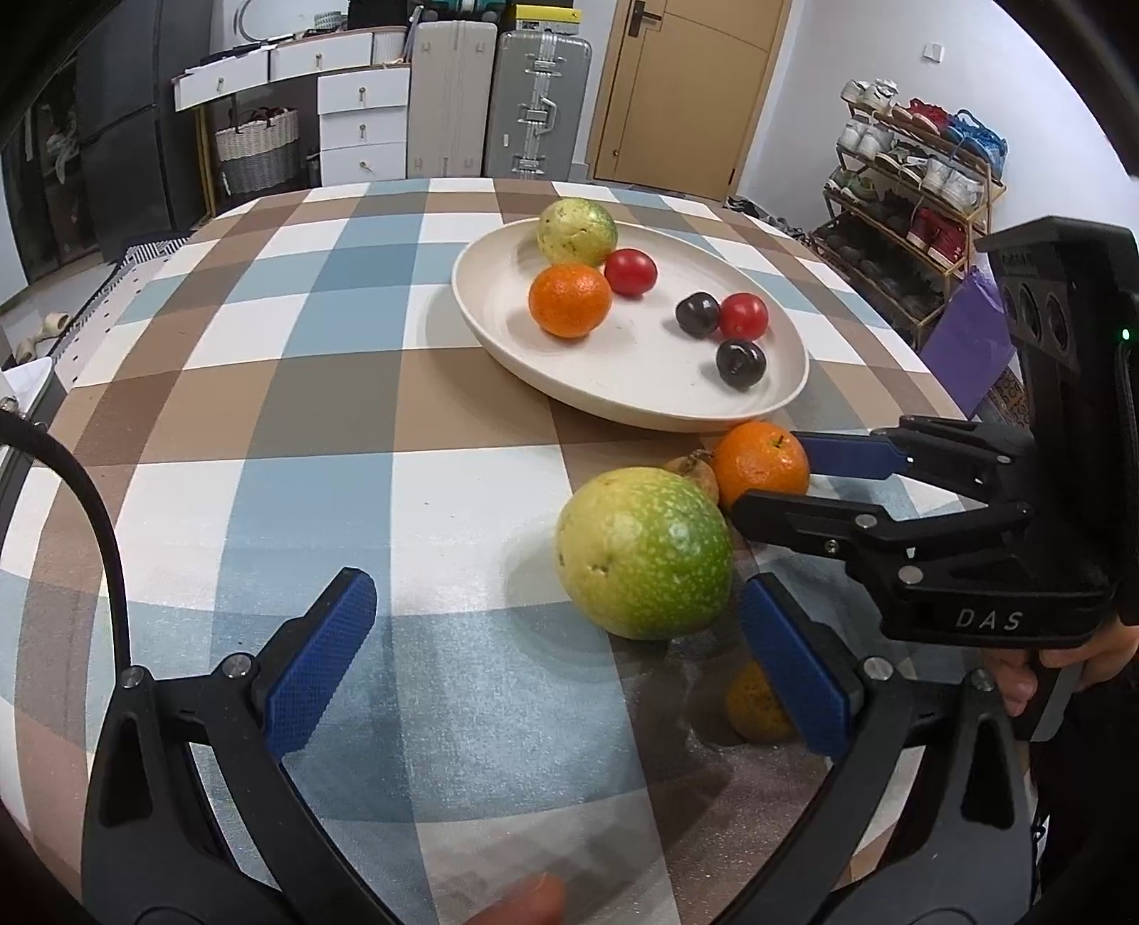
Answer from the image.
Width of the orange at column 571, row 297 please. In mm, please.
Approx. 40 mm.
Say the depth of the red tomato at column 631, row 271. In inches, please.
Approx. 9.4 in.
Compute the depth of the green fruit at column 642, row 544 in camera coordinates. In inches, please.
Approx. 3.9 in.
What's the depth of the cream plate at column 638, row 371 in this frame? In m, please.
Approx. 0.209 m.
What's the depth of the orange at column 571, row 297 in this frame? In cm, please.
Approx. 19.2 cm.
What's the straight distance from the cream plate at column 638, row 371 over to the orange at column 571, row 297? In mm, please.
Approx. 49 mm.
